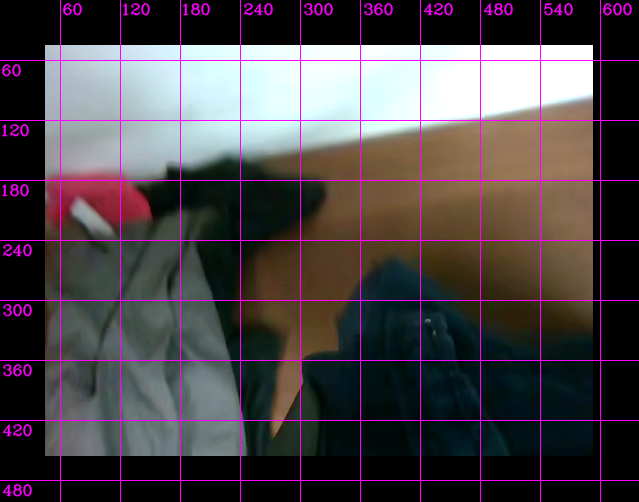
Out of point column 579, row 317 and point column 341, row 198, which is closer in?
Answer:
point column 579, row 317
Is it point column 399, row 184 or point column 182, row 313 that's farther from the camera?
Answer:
point column 399, row 184
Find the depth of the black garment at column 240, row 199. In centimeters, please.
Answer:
57.8
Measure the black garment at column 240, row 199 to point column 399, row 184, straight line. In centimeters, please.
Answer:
25.3
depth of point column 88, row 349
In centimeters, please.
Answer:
47.6
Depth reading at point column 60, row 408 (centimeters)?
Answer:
45.7
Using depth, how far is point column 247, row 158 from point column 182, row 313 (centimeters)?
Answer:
30.6
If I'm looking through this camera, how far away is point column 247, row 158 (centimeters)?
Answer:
66.4
